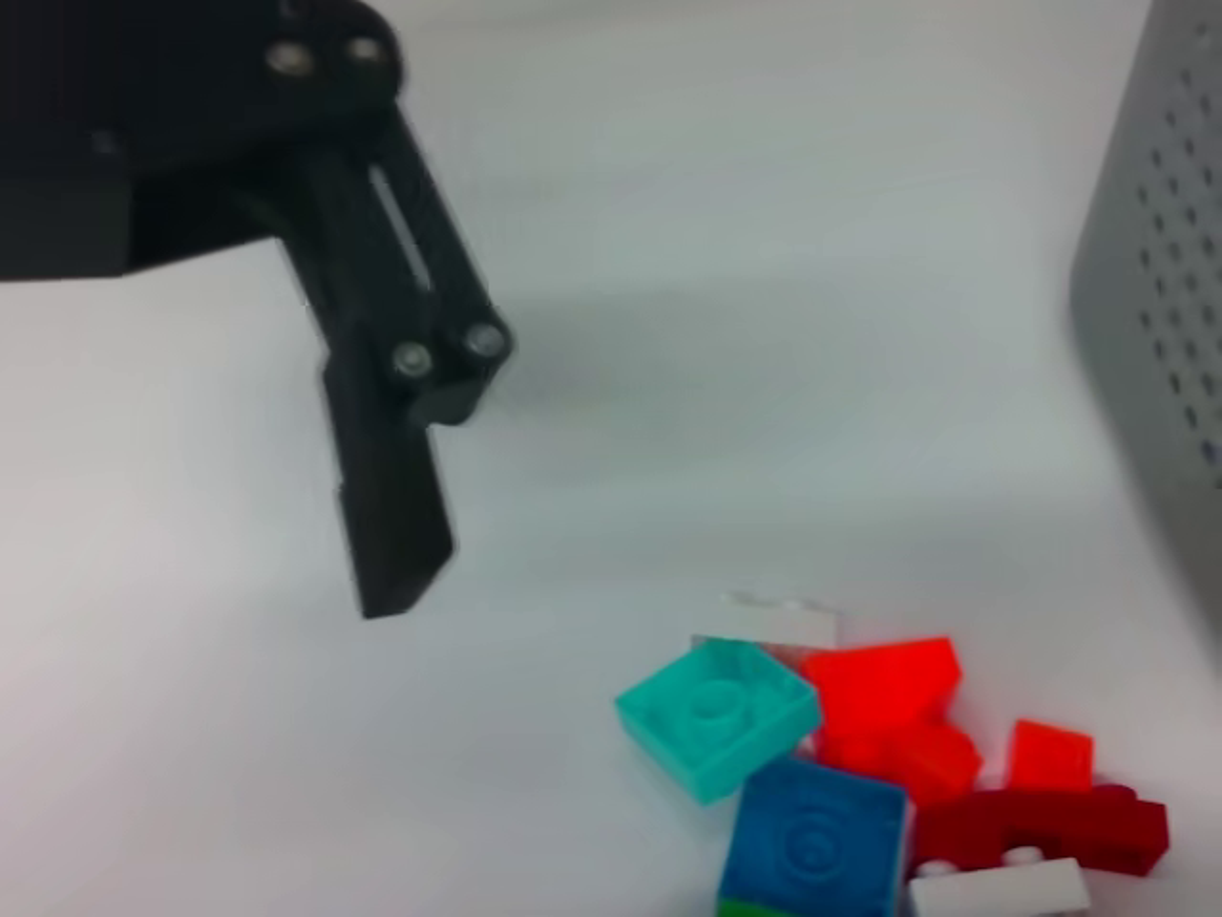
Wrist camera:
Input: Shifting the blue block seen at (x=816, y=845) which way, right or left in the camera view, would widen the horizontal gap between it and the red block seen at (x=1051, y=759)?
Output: left
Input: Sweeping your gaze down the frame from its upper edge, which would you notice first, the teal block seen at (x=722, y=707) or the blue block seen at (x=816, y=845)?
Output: the teal block
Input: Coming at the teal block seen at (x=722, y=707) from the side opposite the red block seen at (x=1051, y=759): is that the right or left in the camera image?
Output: left
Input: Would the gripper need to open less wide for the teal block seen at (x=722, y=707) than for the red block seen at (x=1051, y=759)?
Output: no
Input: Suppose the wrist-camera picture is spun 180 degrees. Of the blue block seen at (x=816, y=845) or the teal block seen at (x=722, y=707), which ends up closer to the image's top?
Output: the blue block
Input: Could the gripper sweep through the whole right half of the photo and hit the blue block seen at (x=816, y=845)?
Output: yes
